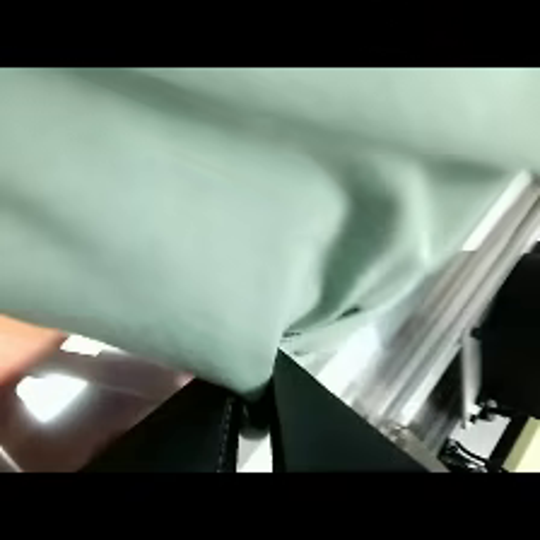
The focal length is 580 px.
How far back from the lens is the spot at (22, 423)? about 5.4 inches
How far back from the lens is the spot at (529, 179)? about 19.1 inches
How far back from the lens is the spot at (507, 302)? about 17.7 inches
